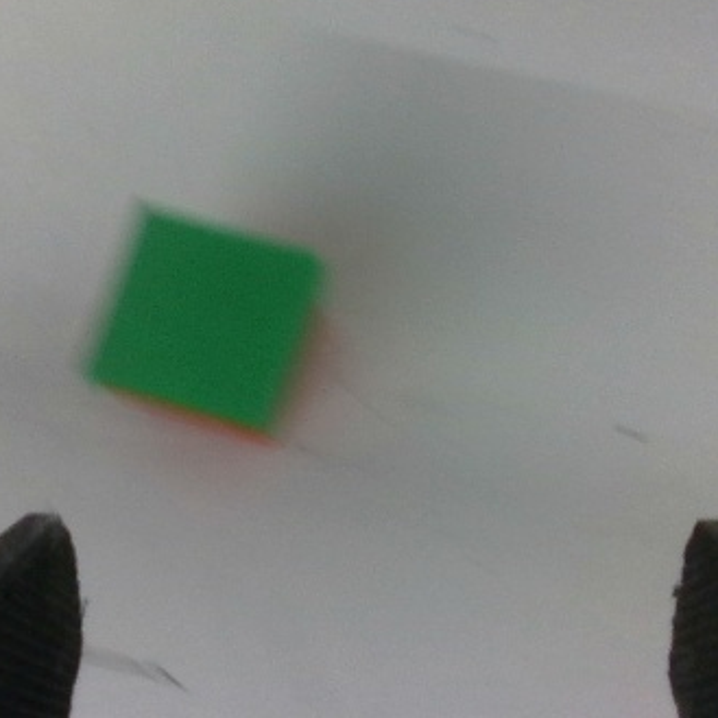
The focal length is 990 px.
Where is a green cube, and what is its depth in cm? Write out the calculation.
Location: (208, 319)
Opposite edges: (179, 408), (236, 232)
Size in the image = sqrt((236 - 179)**2 + (408 - 232)**2) = 185 px
Real size ~ 4.8 cm
Distance = focal length * real size / size in the image = 990 * 4.8 / 185 = 25.7 cm
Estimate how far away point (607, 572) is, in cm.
35.0
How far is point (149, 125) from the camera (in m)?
0.369
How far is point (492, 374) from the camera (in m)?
0.358
